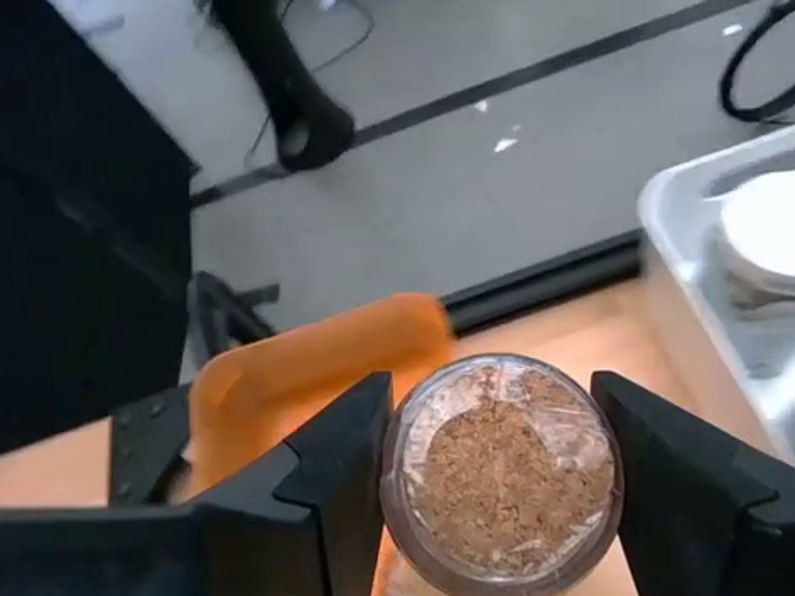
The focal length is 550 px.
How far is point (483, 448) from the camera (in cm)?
8.1
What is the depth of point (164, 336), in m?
1.327
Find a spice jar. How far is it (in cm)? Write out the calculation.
Location: (502, 487)
Opposite edges: (382, 480), (621, 480)
Apparent size = 621 - 382 = 239 px
True size ≈ 3.6 cm
Depth = focal length · true size / apparent size = 550 · 3.6 / 239 = 8.3 cm
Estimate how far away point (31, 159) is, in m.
1.043
